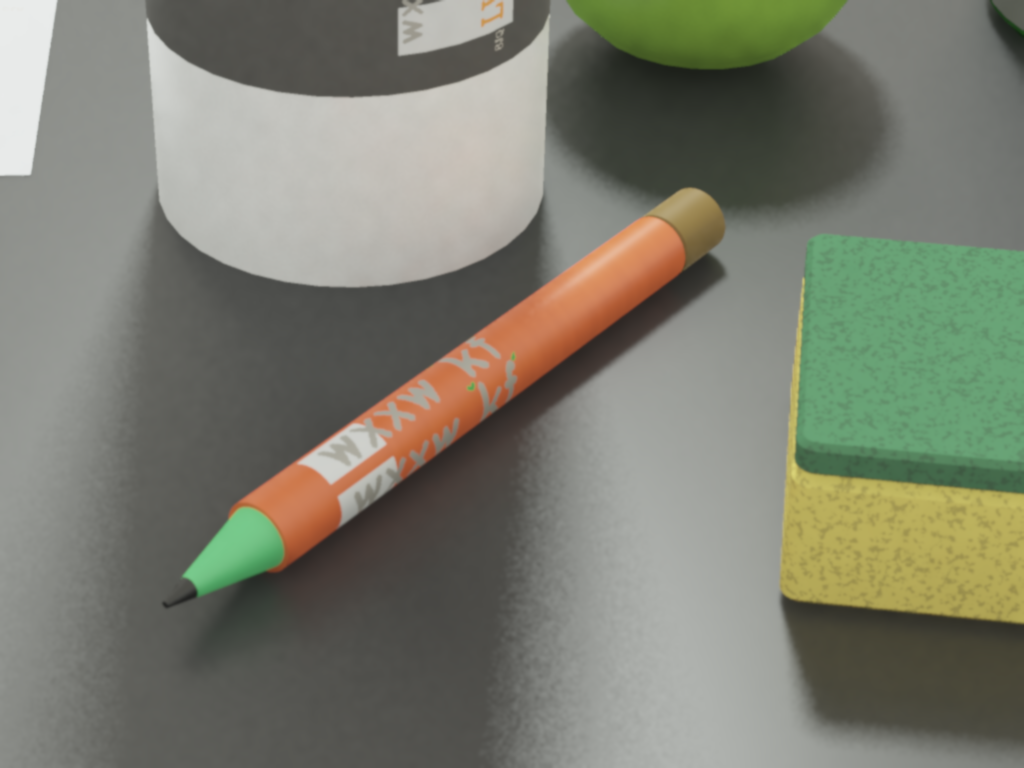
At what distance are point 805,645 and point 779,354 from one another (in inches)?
3.08

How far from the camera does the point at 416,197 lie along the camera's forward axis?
1.478 ft

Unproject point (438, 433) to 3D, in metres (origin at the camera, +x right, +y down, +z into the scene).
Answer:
(-0.012, 0.008, 0.409)

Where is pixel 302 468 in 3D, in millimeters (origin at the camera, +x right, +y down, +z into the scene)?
(-33, 13, 393)

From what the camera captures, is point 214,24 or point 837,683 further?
point 214,24

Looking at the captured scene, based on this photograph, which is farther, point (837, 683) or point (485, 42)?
point (485, 42)

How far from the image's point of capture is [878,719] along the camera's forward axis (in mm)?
368

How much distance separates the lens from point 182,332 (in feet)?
1.461

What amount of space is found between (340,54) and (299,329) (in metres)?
0.051

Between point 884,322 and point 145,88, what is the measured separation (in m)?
0.190

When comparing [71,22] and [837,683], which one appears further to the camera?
[71,22]

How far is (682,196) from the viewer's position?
0.464 m

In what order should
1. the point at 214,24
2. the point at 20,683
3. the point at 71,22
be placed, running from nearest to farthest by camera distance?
the point at 20,683
the point at 214,24
the point at 71,22

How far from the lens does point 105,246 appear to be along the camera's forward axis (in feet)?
1.535

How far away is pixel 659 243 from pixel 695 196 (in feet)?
0.054

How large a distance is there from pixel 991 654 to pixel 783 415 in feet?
0.218

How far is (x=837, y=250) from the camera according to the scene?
1.355ft

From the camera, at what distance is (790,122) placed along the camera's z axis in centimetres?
51.3

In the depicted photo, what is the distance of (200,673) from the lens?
0.372 m

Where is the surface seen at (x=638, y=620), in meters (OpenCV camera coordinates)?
(0.020, 0.037, 0.385)

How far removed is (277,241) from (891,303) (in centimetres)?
11.9

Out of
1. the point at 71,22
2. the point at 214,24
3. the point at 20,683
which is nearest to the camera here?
the point at 20,683

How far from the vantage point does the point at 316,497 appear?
0.390m
